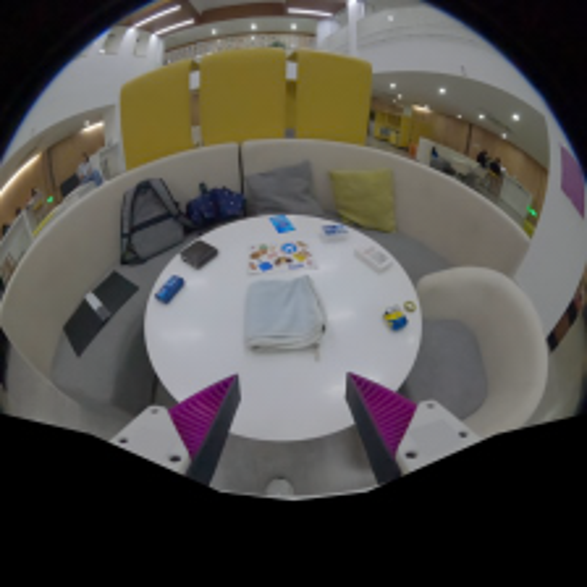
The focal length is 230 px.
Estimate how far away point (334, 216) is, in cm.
145.2
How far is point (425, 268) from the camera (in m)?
1.15
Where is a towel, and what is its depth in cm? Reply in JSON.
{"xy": [284, 315], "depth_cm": 55.8}
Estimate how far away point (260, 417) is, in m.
0.41
